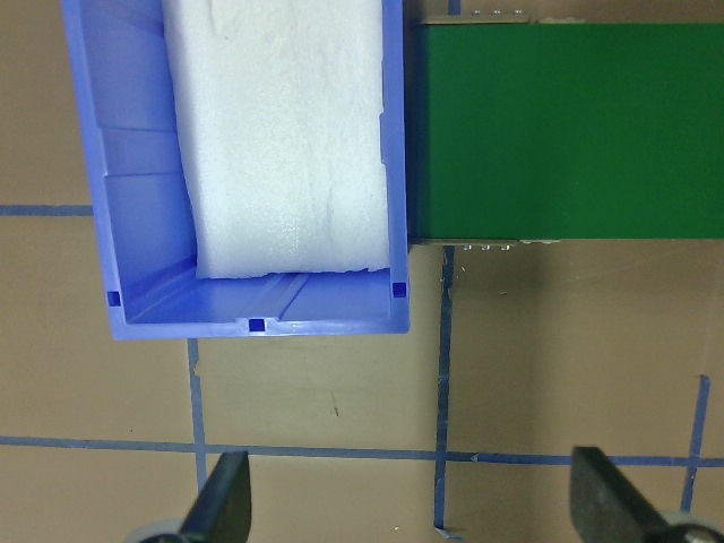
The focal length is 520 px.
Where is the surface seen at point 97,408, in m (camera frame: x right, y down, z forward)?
(-0.264, 0.134, 0.518)

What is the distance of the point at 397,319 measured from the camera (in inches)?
13.31

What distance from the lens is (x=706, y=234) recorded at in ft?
1.243

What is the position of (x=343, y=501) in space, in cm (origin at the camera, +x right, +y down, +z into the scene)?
(-2.2, 22.9, 52.6)

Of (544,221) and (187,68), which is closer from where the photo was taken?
(544,221)

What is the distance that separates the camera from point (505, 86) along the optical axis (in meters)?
0.369

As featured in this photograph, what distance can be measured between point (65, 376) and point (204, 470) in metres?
0.165

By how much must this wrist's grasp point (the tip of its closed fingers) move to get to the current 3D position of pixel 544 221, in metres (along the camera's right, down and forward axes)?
(0.119, -0.096, 0.225)

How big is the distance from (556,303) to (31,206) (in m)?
0.483

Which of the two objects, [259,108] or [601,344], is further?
[601,344]

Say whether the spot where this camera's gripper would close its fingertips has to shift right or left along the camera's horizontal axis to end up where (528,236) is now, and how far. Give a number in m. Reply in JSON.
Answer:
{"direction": "right", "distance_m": 0.108}

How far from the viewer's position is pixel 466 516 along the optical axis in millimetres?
522

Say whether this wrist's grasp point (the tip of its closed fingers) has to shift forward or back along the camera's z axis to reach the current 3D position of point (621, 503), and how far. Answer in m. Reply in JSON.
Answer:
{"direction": "back", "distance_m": 0.045}

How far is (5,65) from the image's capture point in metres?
0.450

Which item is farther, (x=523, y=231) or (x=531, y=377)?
(x=531, y=377)

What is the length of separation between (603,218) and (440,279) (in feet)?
0.476

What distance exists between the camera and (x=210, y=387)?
1.661ft

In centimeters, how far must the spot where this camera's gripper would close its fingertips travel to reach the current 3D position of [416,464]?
37.7

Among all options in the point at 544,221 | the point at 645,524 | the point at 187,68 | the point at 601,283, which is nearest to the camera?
the point at 645,524

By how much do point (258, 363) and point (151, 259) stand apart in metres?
0.158

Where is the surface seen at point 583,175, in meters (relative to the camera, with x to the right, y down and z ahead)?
(0.158, -0.071, 0.379)

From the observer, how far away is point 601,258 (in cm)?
45.9

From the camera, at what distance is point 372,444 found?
51.0 cm

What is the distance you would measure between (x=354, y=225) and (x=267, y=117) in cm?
11.0

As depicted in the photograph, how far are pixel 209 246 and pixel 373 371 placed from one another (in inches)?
7.40

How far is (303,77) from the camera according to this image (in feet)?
1.339

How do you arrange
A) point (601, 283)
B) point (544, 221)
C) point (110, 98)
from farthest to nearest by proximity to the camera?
1. point (601, 283)
2. point (544, 221)
3. point (110, 98)
